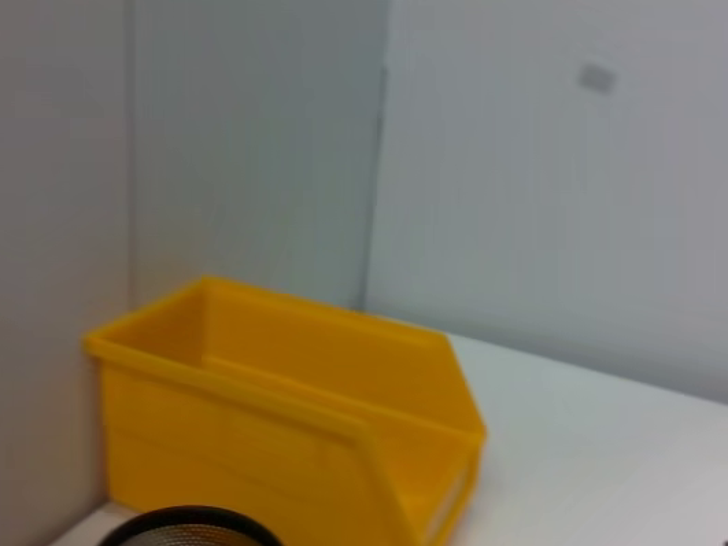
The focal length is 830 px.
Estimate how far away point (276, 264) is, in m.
0.71
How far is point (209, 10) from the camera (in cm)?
54.5
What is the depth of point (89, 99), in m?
0.46
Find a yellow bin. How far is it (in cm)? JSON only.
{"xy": [326, 423], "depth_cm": 43.0}
